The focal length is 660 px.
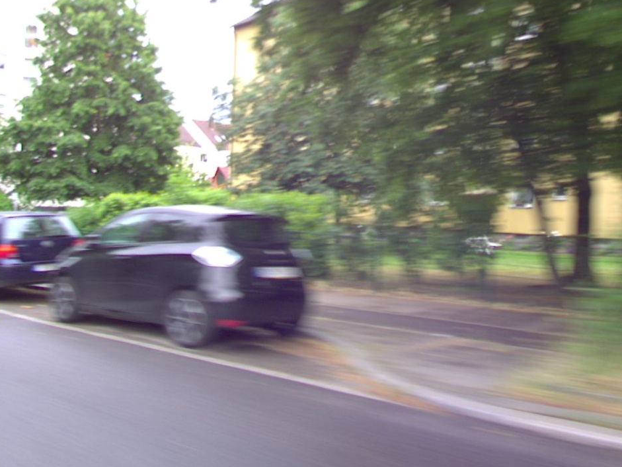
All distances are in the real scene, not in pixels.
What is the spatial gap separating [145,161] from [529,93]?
22.8 metres

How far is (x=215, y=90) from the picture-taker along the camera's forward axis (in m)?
25.2

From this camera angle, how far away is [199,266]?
275 inches

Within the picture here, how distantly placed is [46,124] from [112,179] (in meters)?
3.97

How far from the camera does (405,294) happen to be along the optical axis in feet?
43.9

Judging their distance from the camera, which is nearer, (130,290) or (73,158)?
(130,290)

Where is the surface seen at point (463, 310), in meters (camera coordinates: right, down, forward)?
(2.66, 1.29, 11.56)

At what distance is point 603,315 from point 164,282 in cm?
711

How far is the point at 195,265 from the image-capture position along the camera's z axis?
6998mm

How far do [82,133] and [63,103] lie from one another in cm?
170

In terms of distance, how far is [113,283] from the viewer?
8129 mm

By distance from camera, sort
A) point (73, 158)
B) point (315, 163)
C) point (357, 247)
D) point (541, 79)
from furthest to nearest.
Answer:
point (73, 158) > point (315, 163) > point (357, 247) > point (541, 79)

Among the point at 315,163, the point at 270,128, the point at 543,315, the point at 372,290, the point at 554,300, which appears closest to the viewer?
the point at 543,315

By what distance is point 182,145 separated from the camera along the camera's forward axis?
32.3 m

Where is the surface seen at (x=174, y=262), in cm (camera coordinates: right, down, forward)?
(-147, 30, 714)

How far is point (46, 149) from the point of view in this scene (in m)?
30.1

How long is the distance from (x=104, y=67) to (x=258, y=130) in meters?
11.8

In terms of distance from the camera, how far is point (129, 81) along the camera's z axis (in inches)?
1266

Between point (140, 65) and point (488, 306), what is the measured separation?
78.6 feet

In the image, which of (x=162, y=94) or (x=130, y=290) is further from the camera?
(x=162, y=94)

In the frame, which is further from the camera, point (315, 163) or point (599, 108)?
point (315, 163)

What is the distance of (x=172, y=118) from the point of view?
34.4 metres

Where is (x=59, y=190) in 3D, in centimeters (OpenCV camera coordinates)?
(-1128, -191, 2956)
